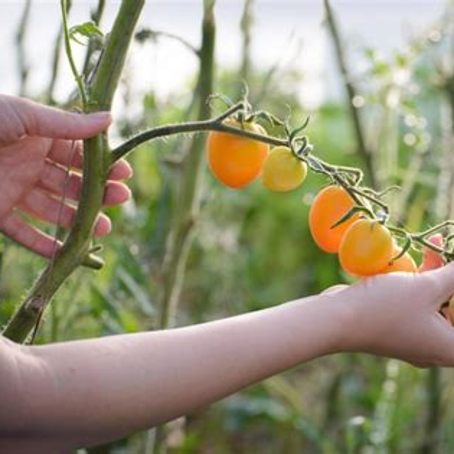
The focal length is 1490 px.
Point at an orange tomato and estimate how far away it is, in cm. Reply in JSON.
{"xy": [237, 154], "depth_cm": 116.9}
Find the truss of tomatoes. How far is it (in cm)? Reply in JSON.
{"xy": [381, 247], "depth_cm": 111.3}
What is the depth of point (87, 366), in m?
1.087
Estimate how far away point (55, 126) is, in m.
1.110
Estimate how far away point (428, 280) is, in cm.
113.7
